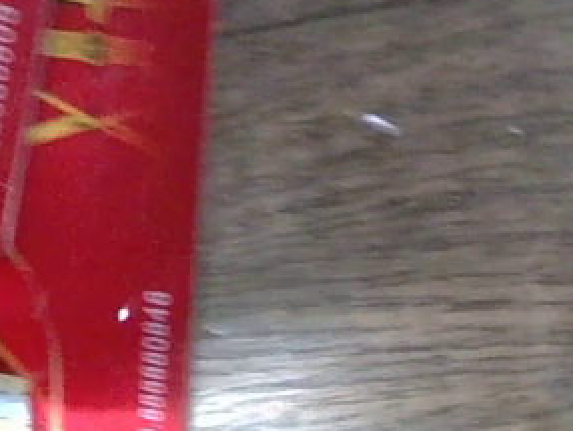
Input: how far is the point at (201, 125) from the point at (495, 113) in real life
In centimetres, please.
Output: 3.3 cm
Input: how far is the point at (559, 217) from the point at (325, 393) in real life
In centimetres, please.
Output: 3.7 cm
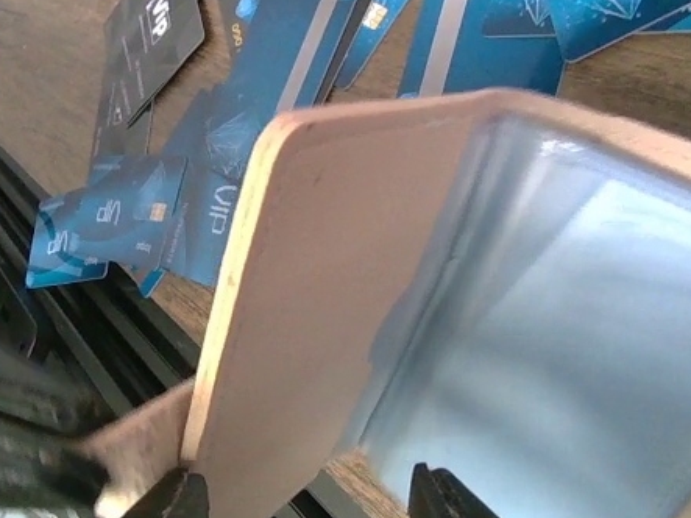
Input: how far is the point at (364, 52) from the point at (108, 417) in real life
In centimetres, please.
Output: 17.4 cm
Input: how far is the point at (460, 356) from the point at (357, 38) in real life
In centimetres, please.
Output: 12.8 cm
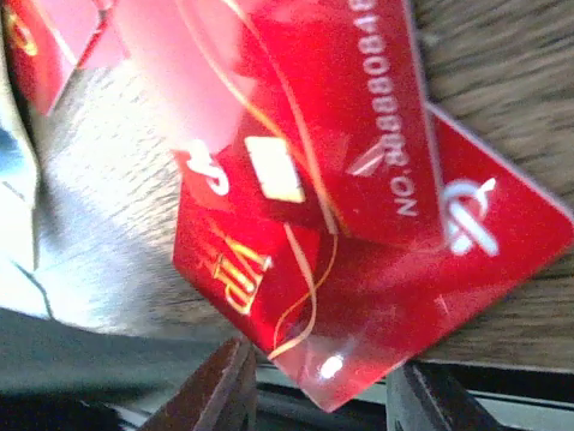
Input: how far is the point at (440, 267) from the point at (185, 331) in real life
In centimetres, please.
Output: 10.8 cm
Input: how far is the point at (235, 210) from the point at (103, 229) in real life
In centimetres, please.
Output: 7.5 cm
